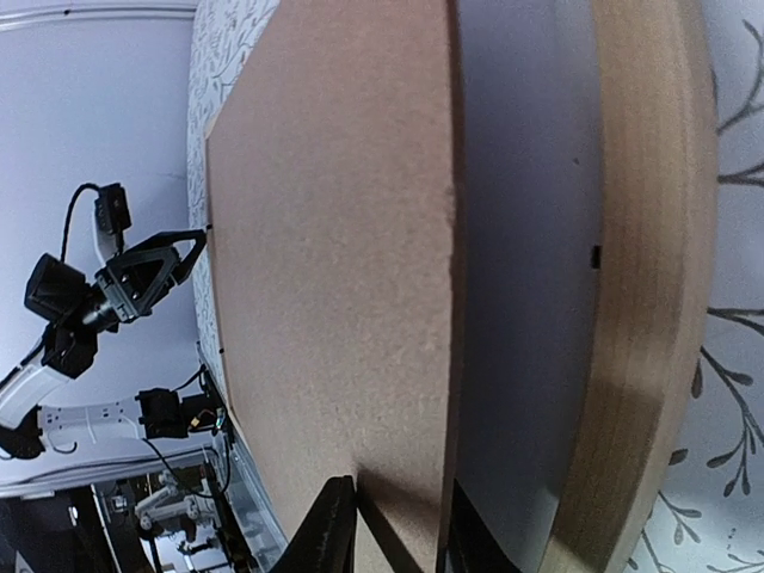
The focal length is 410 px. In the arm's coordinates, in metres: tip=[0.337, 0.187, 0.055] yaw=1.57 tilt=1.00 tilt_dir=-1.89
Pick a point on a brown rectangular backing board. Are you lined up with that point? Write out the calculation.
Brown rectangular backing board: pixel (336, 161)
Going straight down, the gripper lands at: (389, 492)
Error right in the picture ≈ -0.019 m
Error up in the picture ≈ 0.081 m
Picture right, in the arm's axes = (cos(yaw), sin(yaw)) = (cos(1.57), sin(1.57)) = (0.001, 1.000)
Picture up, in the arm's axes = (-sin(yaw), cos(yaw)) = (-1.000, 0.001)
Move = error right × picture right + error up × picture up = -0.019 × (0.001, 1.000) + 0.081 × (-1.000, 0.001) = (-0.081, -0.019) m
Goal = tip + move = (0.337, 0.187) + (-0.081, -0.019) = (0.256, 0.168) m
Distance to move = √((-0.081)² + (-0.019)²) = 0.083 m
Lined up (within 0.02 m)? 0.083 ≥ 0.02, so no
